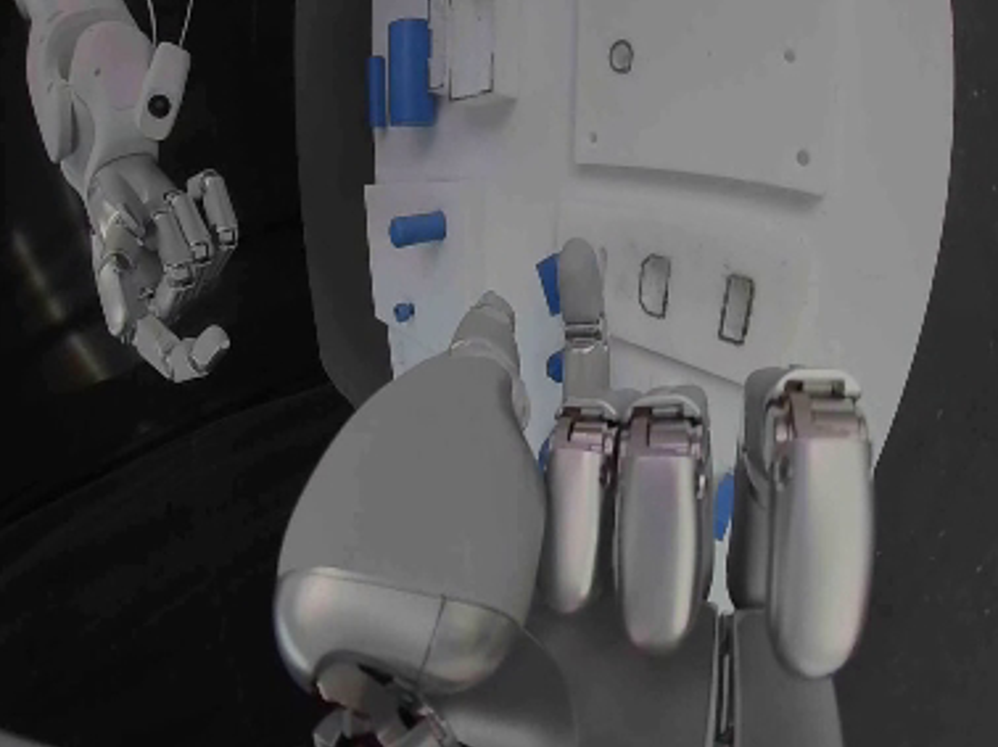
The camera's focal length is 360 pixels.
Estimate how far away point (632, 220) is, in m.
0.157
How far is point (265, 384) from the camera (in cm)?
91.6
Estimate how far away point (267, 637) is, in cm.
36.5
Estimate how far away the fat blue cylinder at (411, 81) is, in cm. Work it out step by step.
Physical size ≈ 6.1 cm
Edge pixels: (411, 19), (411, 125)
Apparent size = 125 - 19 = 106 px
Distance from the camera = focal length · physical size / apparent size = 360 · 6.1 / 106 = 20.7 cm
